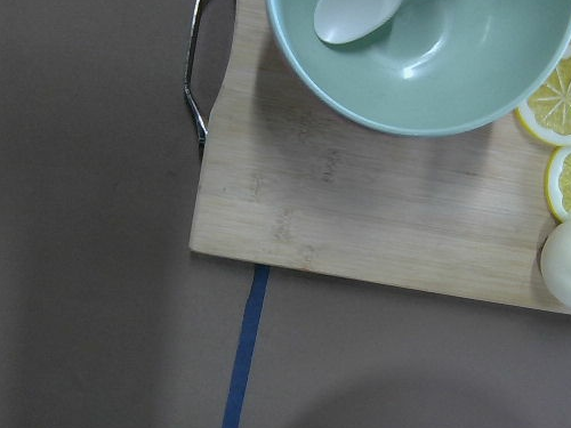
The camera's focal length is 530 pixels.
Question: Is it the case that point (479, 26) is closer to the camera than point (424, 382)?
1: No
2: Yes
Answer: 2

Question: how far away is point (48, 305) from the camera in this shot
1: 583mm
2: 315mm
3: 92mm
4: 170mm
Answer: 2

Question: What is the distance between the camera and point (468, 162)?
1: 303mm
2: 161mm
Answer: 1

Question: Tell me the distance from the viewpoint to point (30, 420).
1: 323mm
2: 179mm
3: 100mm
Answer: 1

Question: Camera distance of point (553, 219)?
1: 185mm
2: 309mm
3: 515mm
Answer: 2

